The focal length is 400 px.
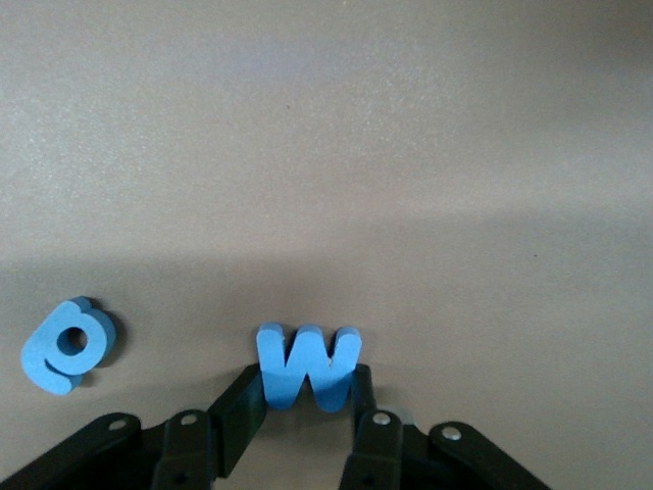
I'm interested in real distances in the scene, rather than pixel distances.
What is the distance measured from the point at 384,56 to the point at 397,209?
54mm

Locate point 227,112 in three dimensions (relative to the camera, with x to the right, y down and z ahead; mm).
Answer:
(-36, -48, 139)

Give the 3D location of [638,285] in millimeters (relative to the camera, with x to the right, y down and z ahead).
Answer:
(123, 14, 156)

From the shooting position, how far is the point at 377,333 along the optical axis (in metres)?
0.152

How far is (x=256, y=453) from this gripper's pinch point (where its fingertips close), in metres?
0.028

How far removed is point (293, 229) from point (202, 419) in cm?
6.9

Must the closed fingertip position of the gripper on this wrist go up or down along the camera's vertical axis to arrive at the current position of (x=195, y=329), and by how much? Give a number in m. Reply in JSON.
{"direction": "up", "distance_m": 0.032}

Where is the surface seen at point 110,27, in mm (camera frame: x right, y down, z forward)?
(-74, -76, 133)

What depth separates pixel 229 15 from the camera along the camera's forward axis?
0.135 metres

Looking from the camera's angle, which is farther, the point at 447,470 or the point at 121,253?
the point at 121,253

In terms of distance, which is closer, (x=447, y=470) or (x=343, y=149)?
(x=447, y=470)

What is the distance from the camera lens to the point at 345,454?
0.520 ft

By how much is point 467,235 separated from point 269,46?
0.324 ft

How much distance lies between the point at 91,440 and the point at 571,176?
0.180 metres

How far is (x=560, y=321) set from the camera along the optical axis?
15.6cm

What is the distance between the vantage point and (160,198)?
0.141 metres

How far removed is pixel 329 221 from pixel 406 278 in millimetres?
37

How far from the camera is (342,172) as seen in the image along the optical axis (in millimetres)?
144

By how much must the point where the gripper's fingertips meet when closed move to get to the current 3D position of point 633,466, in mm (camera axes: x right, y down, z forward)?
(138, 29, 2)

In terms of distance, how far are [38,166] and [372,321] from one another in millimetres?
132

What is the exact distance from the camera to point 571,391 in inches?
6.31

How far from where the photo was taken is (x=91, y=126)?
137 millimetres

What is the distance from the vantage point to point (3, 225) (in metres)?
0.139

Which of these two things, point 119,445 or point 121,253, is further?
point 121,253

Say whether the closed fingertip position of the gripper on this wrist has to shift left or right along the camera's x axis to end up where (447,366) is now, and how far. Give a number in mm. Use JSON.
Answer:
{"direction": "right", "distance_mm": 57}
